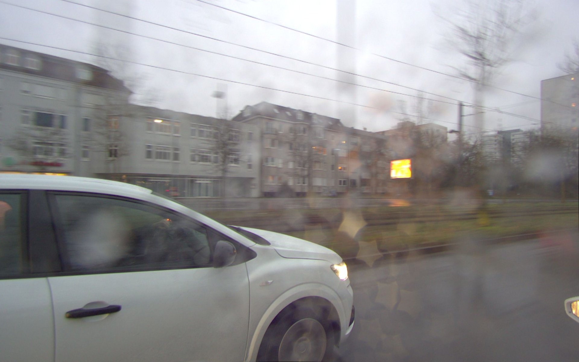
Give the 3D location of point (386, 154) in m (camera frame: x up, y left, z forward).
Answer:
(5.34, -18.30, 57.28)

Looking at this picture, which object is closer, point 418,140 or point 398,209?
point 398,209

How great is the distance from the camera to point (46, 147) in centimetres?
3484

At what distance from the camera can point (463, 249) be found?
23.0ft

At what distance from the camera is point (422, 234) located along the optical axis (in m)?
7.51

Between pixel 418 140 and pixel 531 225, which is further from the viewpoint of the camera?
pixel 418 140

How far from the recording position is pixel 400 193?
45.3 metres

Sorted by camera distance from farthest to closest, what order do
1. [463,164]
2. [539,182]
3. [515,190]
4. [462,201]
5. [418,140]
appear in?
[539,182]
[515,190]
[463,164]
[462,201]
[418,140]

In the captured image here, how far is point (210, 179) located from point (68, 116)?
18.2 meters

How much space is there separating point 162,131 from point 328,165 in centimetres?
3187

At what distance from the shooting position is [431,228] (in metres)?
8.85

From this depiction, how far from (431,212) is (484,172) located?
6.34 m

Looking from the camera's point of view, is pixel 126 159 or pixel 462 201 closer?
pixel 462 201

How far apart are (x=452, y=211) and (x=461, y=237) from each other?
30.4ft

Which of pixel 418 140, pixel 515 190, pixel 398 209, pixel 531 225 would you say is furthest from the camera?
pixel 515 190

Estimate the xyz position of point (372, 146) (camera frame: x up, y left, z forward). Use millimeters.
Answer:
(4837, -11161, 40951)

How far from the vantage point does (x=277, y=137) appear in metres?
51.1

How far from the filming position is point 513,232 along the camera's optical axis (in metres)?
8.59

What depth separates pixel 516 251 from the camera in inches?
264

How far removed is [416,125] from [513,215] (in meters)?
10.4

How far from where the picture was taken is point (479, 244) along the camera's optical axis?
750 cm

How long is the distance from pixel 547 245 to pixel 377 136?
64.7 metres

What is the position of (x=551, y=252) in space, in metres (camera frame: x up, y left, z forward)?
(-1.52, -5.96, 6.81)
